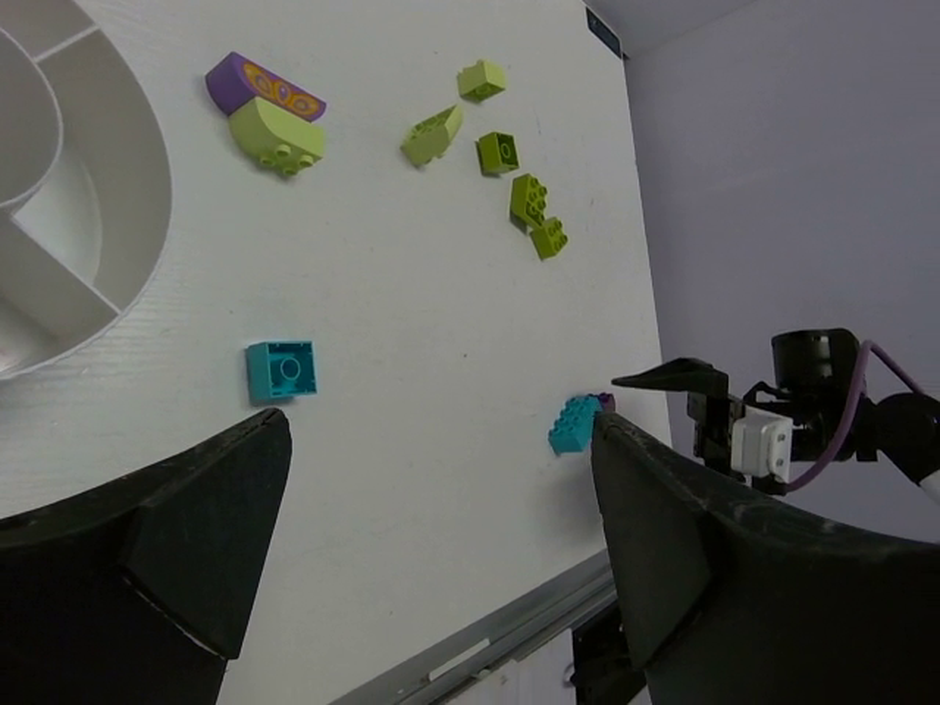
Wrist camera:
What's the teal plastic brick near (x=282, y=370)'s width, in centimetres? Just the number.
3.8
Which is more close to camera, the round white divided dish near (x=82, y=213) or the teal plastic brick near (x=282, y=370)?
round white divided dish
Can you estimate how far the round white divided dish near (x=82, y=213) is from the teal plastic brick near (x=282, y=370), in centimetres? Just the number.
13.3
